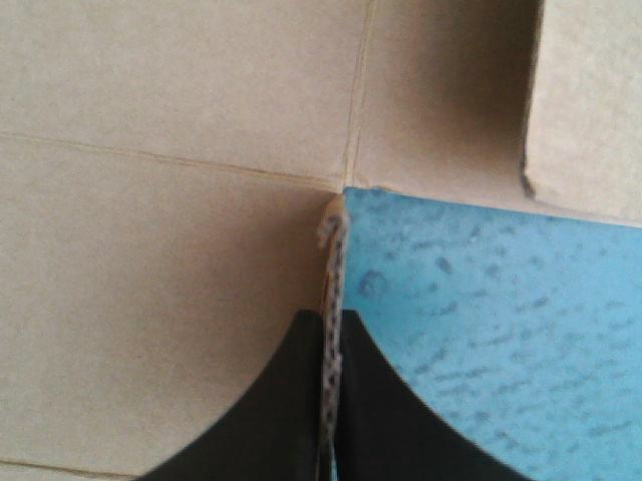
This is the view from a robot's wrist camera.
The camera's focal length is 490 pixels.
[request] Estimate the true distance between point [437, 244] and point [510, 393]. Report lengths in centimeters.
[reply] ~5.5 centimeters.
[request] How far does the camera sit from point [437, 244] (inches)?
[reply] ~6.2 inches.
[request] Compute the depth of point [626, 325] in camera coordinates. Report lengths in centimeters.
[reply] ~16.5 centimeters.
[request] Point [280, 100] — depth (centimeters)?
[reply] ~15.0 centimeters.
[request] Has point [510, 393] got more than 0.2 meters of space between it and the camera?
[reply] No.
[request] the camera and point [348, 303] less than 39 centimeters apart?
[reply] Yes.
